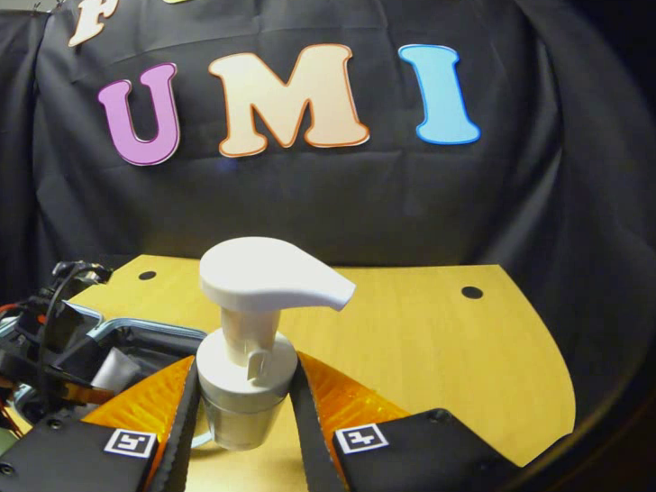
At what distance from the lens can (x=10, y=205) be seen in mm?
545

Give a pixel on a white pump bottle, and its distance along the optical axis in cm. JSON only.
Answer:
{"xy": [247, 323], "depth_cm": 9.2}

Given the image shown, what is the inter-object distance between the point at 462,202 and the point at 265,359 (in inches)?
31.34

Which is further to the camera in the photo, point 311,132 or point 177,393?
point 311,132

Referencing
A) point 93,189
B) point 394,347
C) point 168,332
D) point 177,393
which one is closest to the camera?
point 177,393

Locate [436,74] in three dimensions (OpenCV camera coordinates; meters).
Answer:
(0.341, -0.502, 0.617)

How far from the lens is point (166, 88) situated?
576 mm

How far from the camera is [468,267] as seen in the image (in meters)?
0.812

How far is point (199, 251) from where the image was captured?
801 millimetres

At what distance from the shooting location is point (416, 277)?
2.504ft

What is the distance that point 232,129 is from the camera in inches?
25.59

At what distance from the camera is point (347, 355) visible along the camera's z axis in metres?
0.488

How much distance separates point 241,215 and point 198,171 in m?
0.182

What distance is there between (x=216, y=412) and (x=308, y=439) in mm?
62

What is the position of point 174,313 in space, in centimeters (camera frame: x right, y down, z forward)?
(-33.2, 17.7, 56.0)

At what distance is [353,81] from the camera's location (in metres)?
0.623

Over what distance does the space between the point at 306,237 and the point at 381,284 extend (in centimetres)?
24.6

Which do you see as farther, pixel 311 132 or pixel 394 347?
pixel 311 132

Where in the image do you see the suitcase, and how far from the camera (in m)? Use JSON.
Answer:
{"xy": [144, 334], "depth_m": 0.406}
